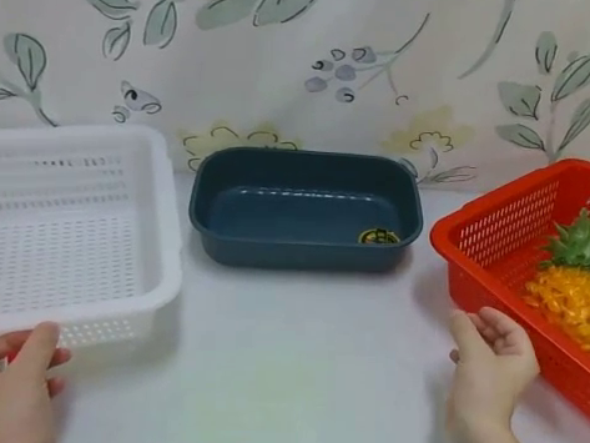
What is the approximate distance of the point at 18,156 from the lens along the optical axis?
681 millimetres

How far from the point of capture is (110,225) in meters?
0.67

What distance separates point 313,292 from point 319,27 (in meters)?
0.29

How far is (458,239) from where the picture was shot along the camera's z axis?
1.839 feet

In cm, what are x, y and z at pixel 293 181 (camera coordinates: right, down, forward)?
(0.0, -5.4, 73.0)

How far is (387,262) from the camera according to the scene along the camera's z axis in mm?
654

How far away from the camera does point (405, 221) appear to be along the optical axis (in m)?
0.69

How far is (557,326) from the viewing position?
0.50 metres

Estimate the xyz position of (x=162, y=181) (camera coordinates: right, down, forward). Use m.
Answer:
(-0.124, -0.042, 0.583)

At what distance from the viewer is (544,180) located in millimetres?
622

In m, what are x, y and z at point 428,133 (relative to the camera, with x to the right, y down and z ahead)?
(0.158, -0.115, 0.674)

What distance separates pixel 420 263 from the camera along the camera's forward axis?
653 mm

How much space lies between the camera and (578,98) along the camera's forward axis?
622mm
